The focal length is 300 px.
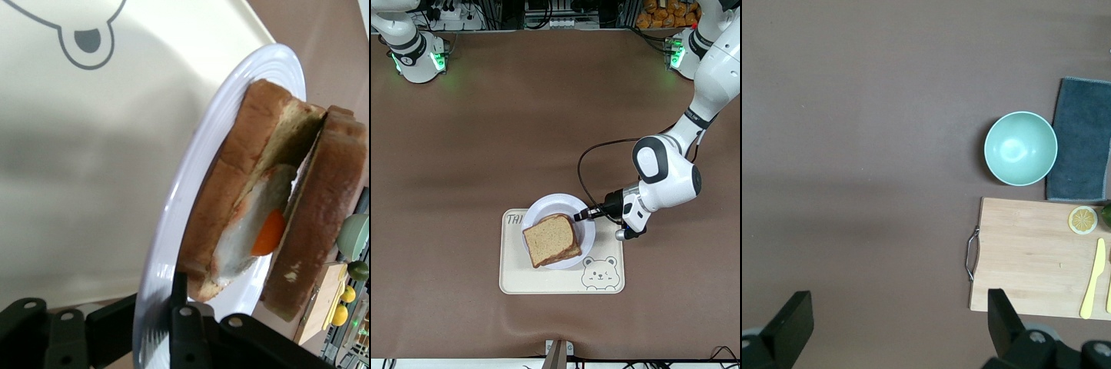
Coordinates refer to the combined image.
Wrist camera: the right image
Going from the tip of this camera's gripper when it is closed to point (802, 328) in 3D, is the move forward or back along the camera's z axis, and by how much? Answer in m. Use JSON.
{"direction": "back", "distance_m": 0.029}

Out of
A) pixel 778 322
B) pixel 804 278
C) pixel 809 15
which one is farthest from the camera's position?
pixel 804 278

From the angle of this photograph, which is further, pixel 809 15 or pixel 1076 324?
pixel 1076 324

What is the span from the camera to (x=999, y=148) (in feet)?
1.890

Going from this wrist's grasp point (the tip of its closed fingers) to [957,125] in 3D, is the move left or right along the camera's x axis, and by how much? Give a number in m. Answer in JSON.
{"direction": "right", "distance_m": 0.073}

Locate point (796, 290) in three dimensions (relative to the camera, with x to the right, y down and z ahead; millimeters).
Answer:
(-266, 217, 600)

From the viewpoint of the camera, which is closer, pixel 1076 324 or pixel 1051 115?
pixel 1051 115

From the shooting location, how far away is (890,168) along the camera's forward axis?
58.1cm

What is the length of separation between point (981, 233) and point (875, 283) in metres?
0.238

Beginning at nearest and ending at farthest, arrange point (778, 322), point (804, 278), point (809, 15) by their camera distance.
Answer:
point (778, 322) < point (809, 15) < point (804, 278)

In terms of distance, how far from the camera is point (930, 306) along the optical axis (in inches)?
24.20

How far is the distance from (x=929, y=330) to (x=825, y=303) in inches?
8.79

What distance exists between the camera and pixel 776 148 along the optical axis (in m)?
0.567

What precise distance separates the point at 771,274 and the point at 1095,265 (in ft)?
2.170

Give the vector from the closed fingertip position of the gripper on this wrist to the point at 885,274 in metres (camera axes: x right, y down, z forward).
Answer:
(-0.070, 0.124, 0.440)

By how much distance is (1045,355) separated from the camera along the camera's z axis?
0.095 metres

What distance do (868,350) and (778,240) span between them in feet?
0.976

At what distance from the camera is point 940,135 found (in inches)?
22.79

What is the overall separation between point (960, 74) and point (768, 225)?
48.1 centimetres

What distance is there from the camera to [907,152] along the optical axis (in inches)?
22.81

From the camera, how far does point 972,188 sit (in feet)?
1.947

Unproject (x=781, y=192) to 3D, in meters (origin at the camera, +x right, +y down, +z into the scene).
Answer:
(-0.285, 0.016, 0.577)

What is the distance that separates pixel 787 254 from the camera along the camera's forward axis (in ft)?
1.939

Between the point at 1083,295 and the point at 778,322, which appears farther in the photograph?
the point at 1083,295

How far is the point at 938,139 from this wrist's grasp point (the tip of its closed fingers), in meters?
0.443

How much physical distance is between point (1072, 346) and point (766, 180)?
72.1 cm

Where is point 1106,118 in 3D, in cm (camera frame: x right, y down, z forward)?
(35.2, -12.9, 58.7)
